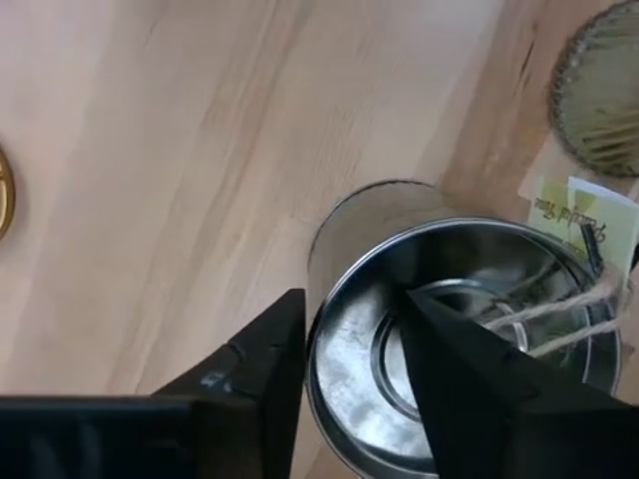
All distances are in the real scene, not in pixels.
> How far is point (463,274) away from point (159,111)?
12.9 centimetres
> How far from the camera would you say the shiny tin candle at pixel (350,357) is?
10.4 centimetres
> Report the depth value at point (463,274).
10.0 centimetres
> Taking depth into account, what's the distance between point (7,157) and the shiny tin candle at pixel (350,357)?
16.1 centimetres
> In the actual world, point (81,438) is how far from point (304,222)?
14.4 centimetres
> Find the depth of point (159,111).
16.5 centimetres
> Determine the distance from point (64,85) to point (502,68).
16.5 centimetres
